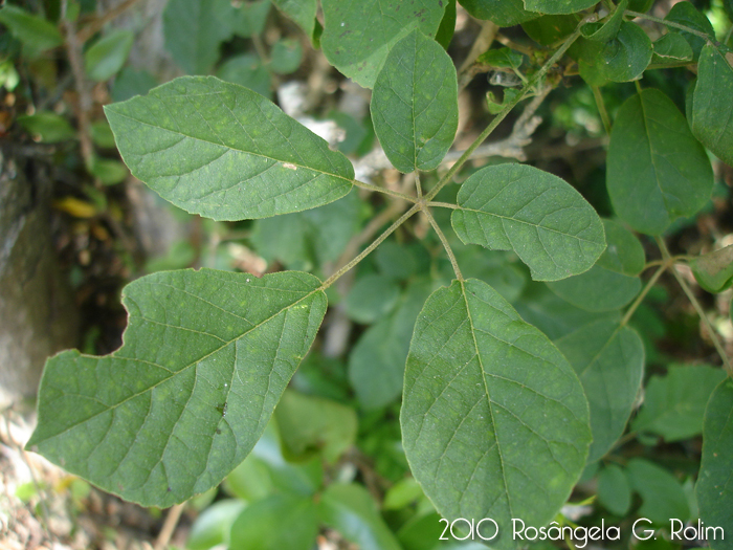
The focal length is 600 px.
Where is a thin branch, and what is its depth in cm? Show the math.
Location: (509, 108)
Opposite edges: (427, 200), (593, 16)
Size in the image = sqrt((593 - 427)^2 + (200 - 16)^2) = 248 px
Real size: about 6.5 cm
Distance = focal length * real size / size in the image = 600 * 6.5 / 248 = 15.7 cm
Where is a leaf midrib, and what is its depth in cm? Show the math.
Location: (174, 373)
Opposite edges: (34, 442), (320, 291)
Size in the image = sqrt((320 - 34)^2 + (442 - 291)^2) = 323 px
Real size: about 7.5 cm
Distance = focal length * real size / size in the image = 600 * 7.5 / 323 = 13.9 cm
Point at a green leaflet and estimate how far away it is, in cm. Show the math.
Location: (179, 382)
Opposite edges: (64, 466), (317, 280)
Size in the image = sqrt((317 - 64)^2 + (466 - 280)^2) = 314 px
Real size: about 7.4 cm
Distance = focal length * real size / size in the image = 600 * 7.4 / 314 = 14.1 cm
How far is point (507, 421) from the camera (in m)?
0.143
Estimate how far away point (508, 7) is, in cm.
15.7
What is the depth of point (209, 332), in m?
0.145
